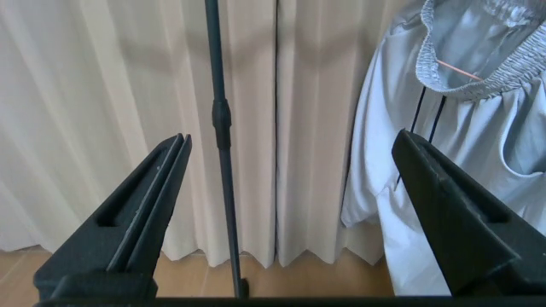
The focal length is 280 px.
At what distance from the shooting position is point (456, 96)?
1.280 feet

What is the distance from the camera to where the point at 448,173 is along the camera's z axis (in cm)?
10.7

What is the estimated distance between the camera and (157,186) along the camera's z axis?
0.10 metres

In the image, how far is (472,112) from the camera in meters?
0.38

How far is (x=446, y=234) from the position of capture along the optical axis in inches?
4.16

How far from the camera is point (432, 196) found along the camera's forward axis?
10.7cm
